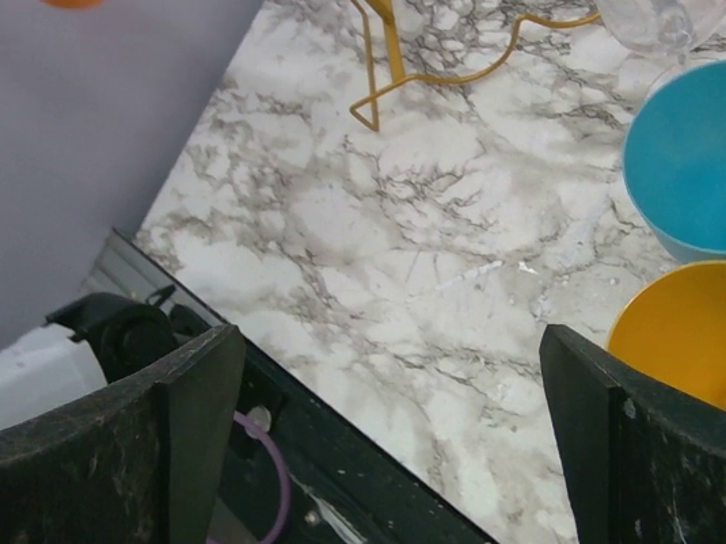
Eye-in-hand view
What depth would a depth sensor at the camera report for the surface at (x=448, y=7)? 21.8 inches.
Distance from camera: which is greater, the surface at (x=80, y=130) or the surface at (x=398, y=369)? The surface at (x=80, y=130).
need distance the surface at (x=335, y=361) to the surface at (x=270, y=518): 5.6 inches.
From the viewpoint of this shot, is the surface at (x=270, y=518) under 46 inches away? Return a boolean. True
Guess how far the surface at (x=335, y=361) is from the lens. 20.3 inches.
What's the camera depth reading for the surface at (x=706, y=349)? 10.4 inches.
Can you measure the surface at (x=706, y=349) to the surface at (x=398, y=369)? 10.0 inches.
